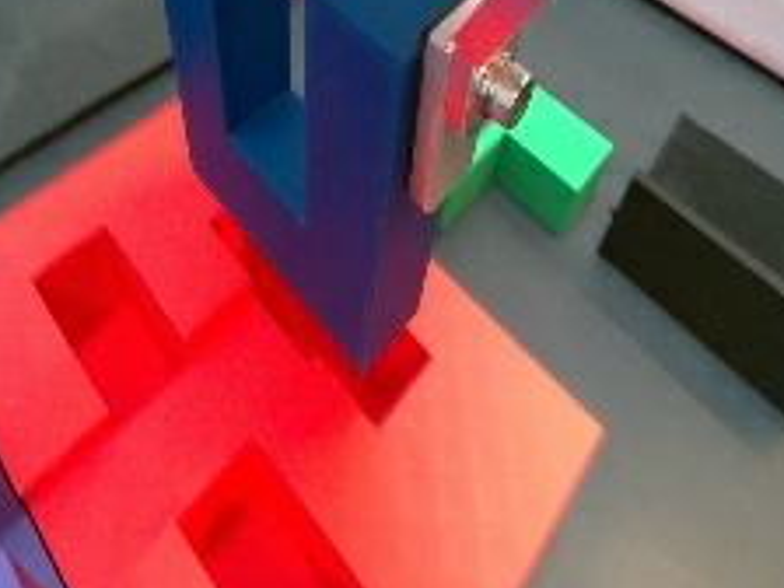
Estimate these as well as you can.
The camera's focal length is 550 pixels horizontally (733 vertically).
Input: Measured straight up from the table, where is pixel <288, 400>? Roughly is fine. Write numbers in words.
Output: Fifty-three millimetres
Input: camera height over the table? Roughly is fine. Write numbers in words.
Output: Two hundred forty-three millimetres
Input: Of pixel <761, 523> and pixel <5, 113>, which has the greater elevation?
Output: Pixel <5, 113>
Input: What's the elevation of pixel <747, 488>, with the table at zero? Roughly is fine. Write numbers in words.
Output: Zero millimetres
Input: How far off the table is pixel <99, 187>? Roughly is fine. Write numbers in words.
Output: Fifty-five millimetres
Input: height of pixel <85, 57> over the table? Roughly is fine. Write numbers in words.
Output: Twenty-four millimetres
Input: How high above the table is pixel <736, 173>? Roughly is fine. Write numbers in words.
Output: Thirty-one millimetres
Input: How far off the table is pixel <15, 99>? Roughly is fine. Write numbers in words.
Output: Twenty-three millimetres
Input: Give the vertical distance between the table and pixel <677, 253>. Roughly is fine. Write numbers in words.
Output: Thirty-one millimetres
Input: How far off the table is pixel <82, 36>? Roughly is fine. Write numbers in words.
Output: Thirty-two millimetres
